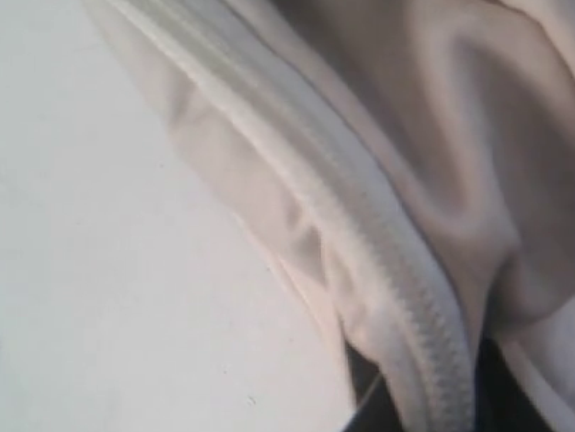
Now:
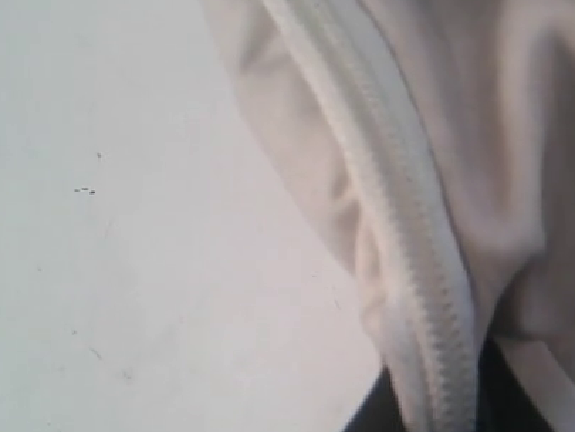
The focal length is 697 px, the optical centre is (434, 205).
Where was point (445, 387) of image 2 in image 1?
moved
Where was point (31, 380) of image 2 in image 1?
out of view
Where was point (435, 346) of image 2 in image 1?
moved
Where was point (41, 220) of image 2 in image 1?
out of view
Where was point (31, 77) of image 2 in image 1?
out of view
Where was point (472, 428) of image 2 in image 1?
on the gripper
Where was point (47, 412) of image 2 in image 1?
out of view
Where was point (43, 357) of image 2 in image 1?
out of view
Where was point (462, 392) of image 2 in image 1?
on the gripper
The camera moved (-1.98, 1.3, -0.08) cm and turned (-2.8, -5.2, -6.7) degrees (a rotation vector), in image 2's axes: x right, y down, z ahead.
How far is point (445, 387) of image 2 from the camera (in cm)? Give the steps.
Match in image 1: it moved, so can't triangulate
Depth by eye ~ 9.2 cm
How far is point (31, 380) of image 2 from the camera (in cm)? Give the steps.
Match in image 1: out of view, so can't triangulate
Depth by eye ~ 28.2 cm
